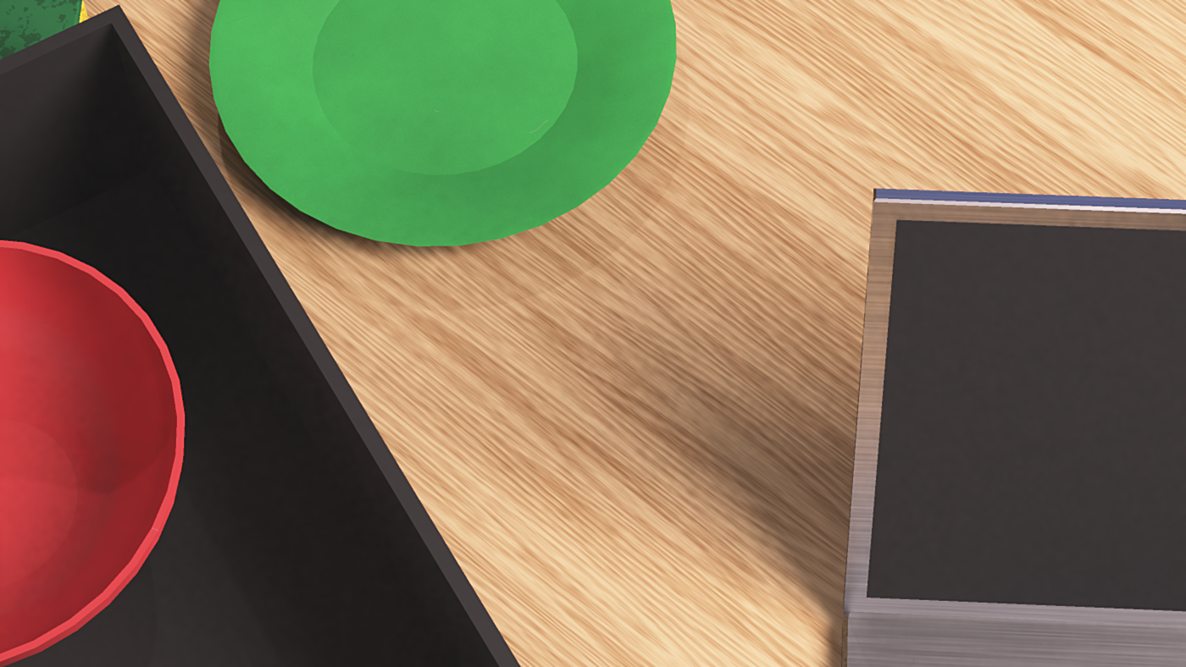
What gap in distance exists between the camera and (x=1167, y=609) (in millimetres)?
1285

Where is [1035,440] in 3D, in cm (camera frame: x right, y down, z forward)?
(17.4, 4.2, 122.9)

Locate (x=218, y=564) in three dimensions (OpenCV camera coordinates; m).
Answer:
(-0.158, 0.098, 1.326)

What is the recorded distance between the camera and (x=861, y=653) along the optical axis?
1.290 m

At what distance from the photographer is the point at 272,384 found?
1367 mm

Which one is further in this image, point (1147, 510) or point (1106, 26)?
point (1106, 26)

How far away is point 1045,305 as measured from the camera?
1183 millimetres

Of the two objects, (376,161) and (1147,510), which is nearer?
(1147,510)

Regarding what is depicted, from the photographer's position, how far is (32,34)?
141.4cm

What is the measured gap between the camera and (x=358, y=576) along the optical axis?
1.321m

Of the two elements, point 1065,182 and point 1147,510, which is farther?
point 1065,182

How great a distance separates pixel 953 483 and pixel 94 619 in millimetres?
365

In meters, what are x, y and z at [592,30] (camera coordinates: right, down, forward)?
(0.000, -0.140, 1.448)

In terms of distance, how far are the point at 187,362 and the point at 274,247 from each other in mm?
69

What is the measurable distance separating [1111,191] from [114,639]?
0.484m

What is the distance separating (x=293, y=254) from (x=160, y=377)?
176mm

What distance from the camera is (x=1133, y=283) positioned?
117.4cm

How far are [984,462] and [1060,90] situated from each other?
262 mm

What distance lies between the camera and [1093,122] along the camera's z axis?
1.426 meters

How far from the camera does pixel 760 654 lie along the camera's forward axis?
1.303 m
